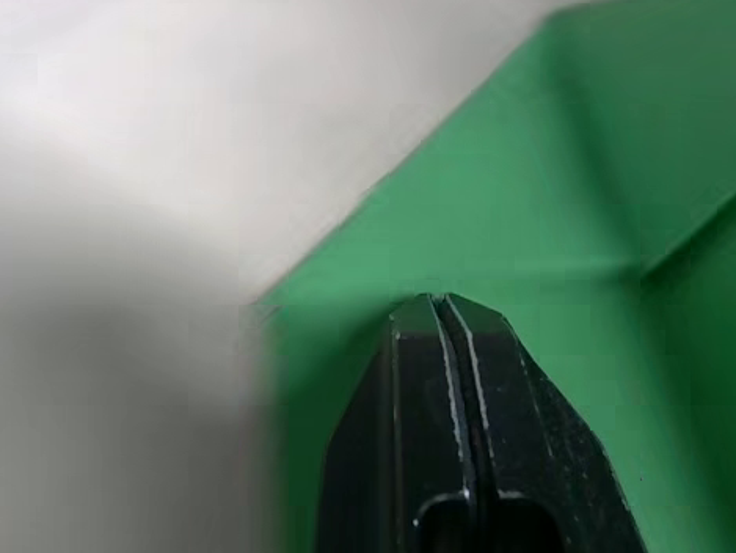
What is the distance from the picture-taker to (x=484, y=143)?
0.122 m

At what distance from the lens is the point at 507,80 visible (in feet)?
0.437

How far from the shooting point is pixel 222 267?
0.361 ft

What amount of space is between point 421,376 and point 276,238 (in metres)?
0.054

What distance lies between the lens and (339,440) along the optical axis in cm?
6.6

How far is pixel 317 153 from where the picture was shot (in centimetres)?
12.4

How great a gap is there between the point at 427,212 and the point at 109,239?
2.25 inches

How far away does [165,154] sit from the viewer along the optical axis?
0.122 m

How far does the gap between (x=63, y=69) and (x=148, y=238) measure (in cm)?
4.7

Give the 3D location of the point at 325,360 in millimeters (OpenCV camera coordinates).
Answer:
(-6, 12, 92)

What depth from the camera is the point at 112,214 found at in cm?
11.4

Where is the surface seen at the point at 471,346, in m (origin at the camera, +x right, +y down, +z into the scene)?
(0.012, 0.008, 0.073)

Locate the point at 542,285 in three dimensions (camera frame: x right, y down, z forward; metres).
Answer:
(0.030, 0.001, 0.105)

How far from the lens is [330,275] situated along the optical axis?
0.105 meters

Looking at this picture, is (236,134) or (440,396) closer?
(440,396)

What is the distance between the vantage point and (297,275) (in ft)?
0.359

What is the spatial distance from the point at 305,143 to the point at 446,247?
3.9 cm

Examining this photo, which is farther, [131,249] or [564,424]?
[131,249]

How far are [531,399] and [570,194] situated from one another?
5.9 cm

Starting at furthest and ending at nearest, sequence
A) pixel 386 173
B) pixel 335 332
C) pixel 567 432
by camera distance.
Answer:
pixel 386 173 → pixel 335 332 → pixel 567 432

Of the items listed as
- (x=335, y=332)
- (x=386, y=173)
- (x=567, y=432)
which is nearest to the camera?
(x=567, y=432)

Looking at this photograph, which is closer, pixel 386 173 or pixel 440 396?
pixel 440 396
